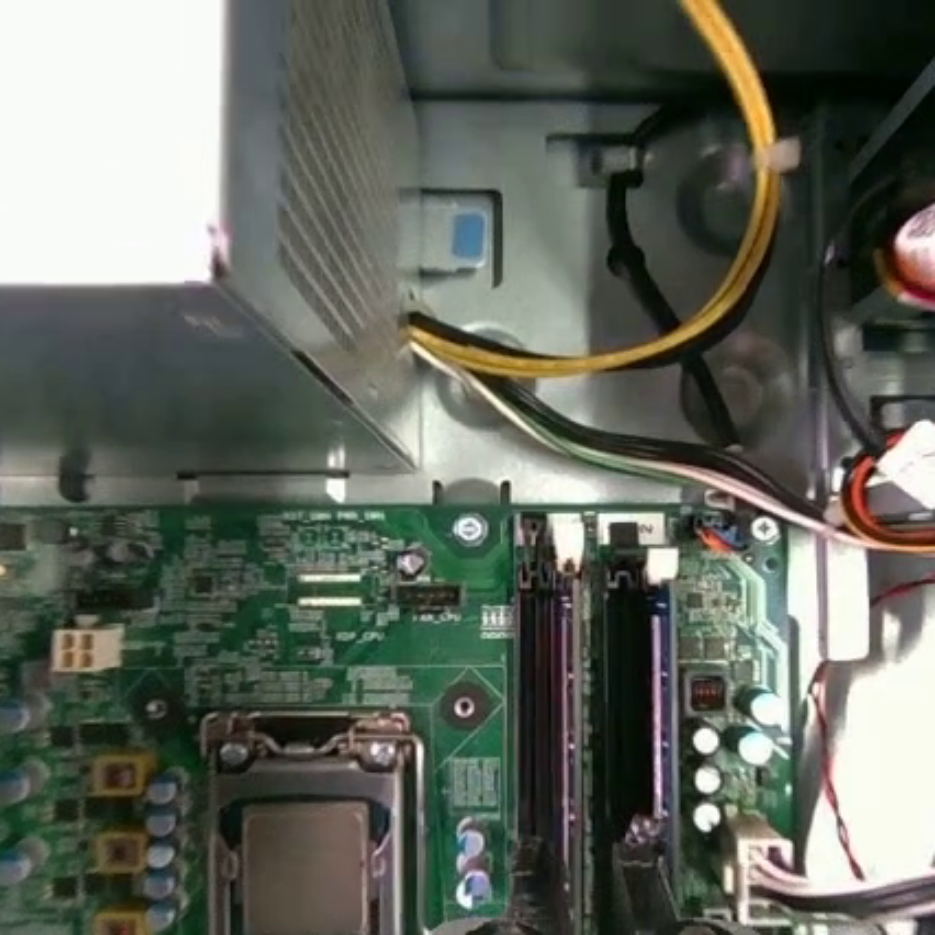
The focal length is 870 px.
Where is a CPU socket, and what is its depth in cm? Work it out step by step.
Position in the image: (306, 859)
Edge pixels: (210, 851), (425, 842)
Size in pixels = √((425 − 210)² + (851 − 842)²) = 215 px
Actual size ≈ 5.1 cm
Depth = focal length × actual size / size in pixels = 870 × 5.1 / 215 = 20.6 cm
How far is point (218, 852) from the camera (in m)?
0.20
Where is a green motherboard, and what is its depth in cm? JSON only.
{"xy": [165, 637], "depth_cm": 21.3}
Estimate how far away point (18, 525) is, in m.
0.21
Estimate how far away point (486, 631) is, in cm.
21.4
